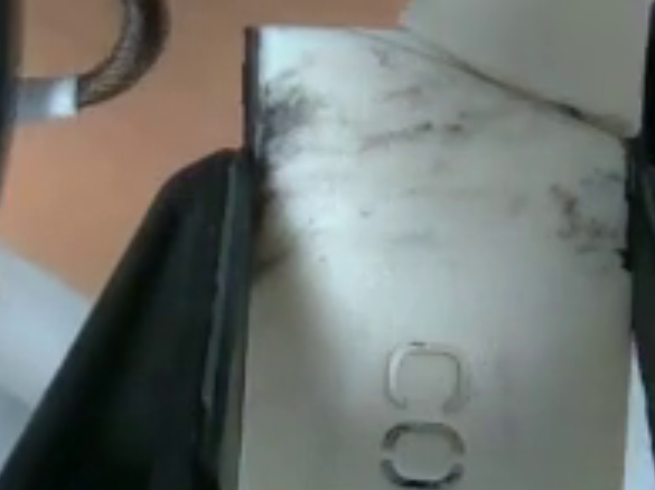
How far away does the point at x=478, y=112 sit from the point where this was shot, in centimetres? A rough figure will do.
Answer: About 16 centimetres
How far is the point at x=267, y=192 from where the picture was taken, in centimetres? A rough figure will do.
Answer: About 15 centimetres
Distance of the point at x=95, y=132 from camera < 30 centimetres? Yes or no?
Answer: No
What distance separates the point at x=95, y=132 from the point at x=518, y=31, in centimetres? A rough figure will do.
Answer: About 45 centimetres
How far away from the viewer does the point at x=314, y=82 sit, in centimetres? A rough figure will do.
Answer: About 16 centimetres
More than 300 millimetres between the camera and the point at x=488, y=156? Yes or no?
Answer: No
